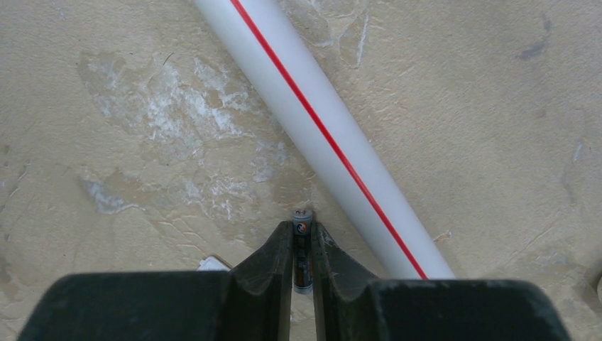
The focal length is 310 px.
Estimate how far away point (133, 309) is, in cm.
3.1
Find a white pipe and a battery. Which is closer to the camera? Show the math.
White pipe: pixel (255, 32), depth ≈ 10.2 cm
Battery: pixel (302, 214), depth ≈ 14.3 cm
Depths: 10.2 < 14.3
Closer to the camera: white pipe
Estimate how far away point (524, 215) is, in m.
0.152
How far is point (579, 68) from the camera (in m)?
0.133
